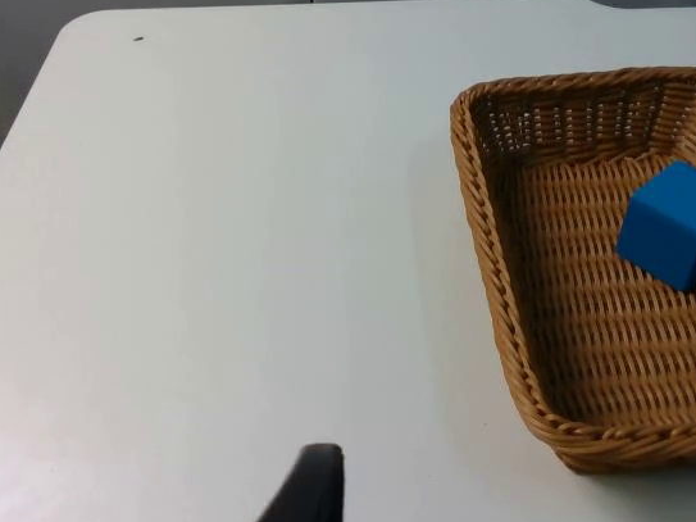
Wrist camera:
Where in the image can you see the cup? not in this picture
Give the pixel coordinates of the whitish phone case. not found
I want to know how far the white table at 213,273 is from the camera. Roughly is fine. about 55 cm
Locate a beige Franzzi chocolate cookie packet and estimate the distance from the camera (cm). no beige Franzzi chocolate cookie packet visible
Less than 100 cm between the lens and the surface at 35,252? yep
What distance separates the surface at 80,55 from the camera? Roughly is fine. about 76 cm
